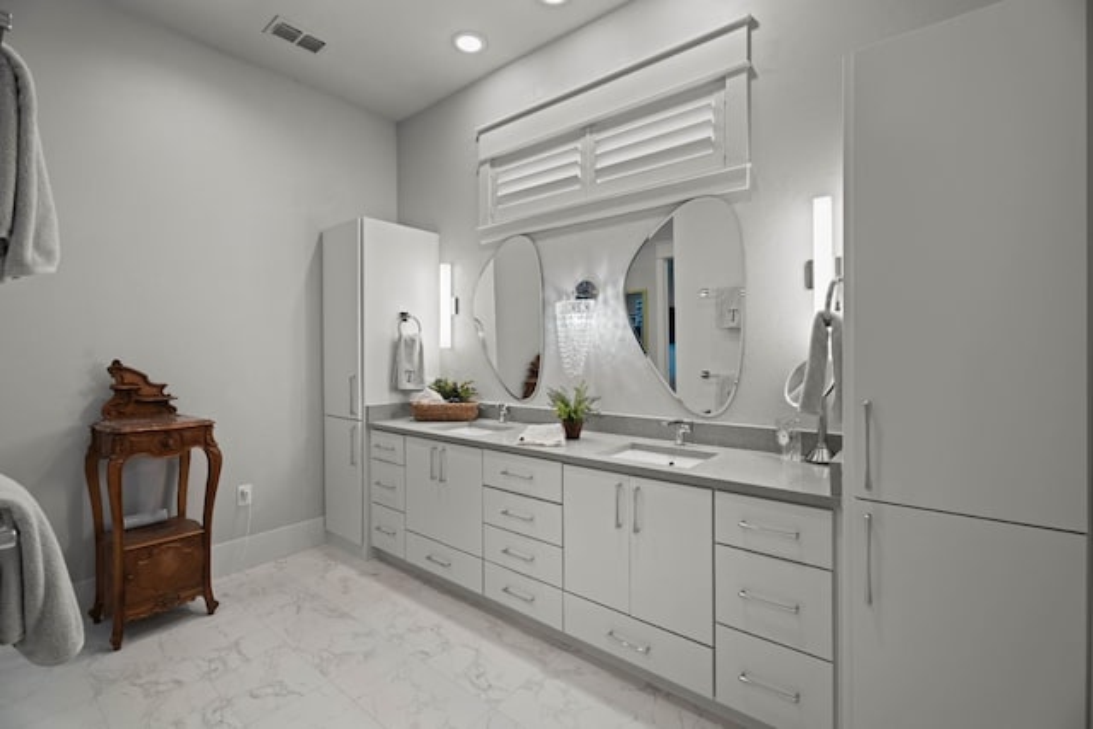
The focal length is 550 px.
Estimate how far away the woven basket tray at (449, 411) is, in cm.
318.0
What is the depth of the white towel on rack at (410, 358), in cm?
335.9
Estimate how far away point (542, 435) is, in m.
2.472
